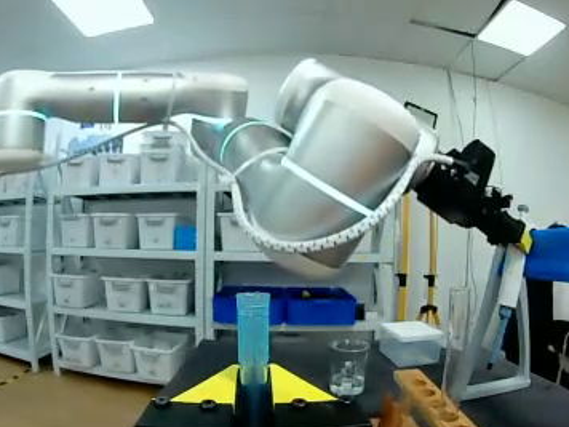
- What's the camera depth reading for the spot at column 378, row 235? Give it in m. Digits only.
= 2.35
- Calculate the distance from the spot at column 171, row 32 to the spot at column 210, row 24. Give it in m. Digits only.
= 0.32
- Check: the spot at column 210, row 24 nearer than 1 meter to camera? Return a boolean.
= False
